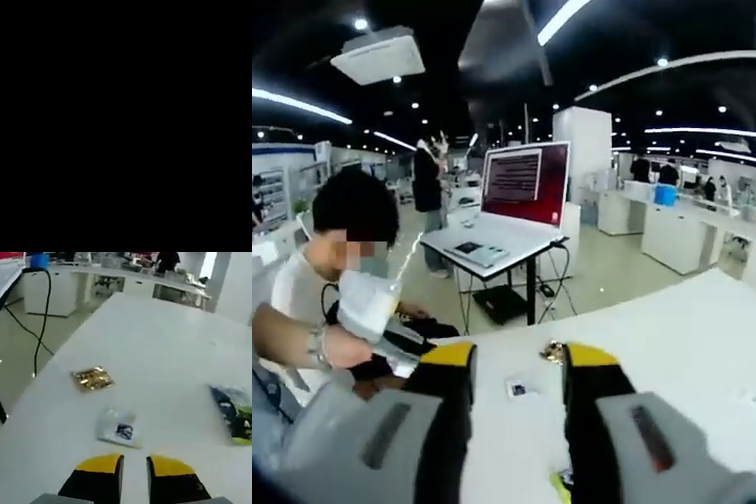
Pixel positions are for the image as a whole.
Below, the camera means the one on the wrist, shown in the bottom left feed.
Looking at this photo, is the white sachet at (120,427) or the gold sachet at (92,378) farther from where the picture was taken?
It would be the gold sachet.
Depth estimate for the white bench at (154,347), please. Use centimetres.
47.7 centimetres, roughly.
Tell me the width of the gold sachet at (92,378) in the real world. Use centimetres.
6.2 centimetres
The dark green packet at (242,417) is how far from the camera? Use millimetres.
298 millimetres from the camera.
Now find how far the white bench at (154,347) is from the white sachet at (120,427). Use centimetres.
About 28.1 centimetres apart.
